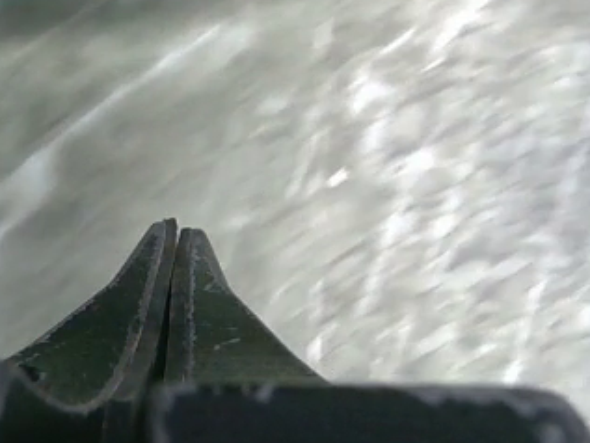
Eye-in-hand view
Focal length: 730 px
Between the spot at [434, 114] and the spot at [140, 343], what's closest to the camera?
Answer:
The spot at [140, 343]
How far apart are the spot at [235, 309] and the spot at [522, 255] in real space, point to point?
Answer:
11.5 inches
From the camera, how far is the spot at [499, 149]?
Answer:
13.7 inches
